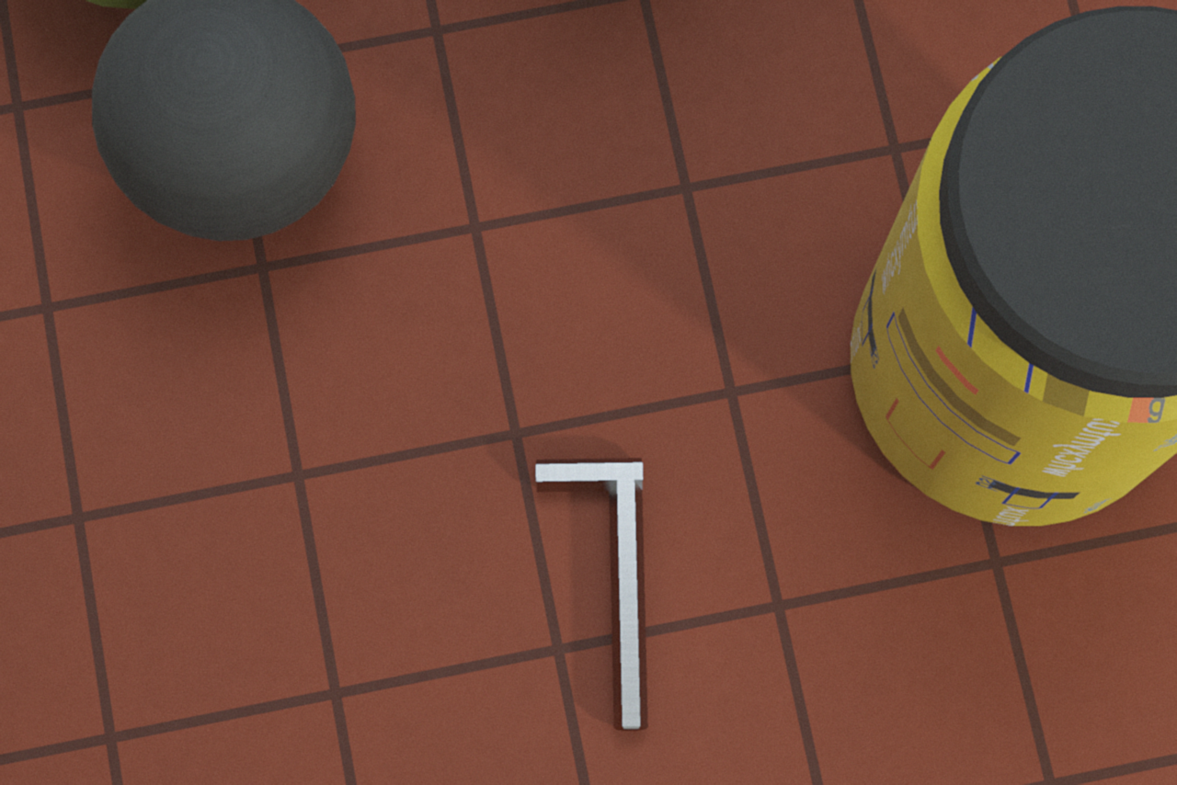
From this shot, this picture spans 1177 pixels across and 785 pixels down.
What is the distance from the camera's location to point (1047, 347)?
44.7cm

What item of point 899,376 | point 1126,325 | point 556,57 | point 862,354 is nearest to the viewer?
point 1126,325

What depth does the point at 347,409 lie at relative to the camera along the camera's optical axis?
589 millimetres

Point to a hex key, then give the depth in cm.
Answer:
[622, 570], 57.2 cm

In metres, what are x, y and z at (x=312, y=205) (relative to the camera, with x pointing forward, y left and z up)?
(0.572, 0.070, 0.048)

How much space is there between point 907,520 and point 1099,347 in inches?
5.69

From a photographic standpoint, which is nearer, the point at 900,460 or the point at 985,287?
the point at 985,287

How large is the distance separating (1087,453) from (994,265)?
6.4cm

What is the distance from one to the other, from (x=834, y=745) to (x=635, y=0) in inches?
8.23

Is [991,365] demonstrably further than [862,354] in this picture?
No

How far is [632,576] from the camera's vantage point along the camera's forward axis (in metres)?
0.571

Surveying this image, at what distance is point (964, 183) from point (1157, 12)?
0.056 metres

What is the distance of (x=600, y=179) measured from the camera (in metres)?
0.605

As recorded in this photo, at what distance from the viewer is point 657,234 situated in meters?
0.601

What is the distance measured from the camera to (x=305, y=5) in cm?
61.6

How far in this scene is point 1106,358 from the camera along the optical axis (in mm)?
445

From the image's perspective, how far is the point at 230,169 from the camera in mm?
546

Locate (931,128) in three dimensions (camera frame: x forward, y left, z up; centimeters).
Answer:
(60.9, -9.3, 7.2)
